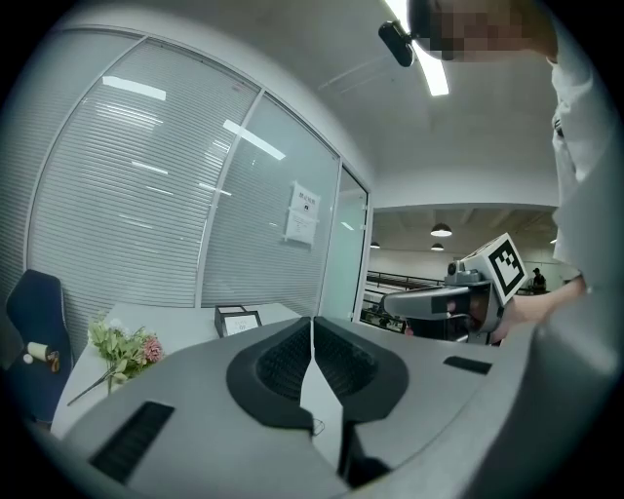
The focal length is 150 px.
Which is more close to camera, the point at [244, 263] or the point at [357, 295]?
the point at [244, 263]

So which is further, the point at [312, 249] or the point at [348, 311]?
the point at [348, 311]

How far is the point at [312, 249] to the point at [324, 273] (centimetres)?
32 cm

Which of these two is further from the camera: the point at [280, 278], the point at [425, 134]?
the point at [425, 134]

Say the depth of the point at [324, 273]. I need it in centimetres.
150 cm

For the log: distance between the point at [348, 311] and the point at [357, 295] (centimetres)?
29 cm

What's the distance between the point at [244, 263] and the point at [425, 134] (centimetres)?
299 cm

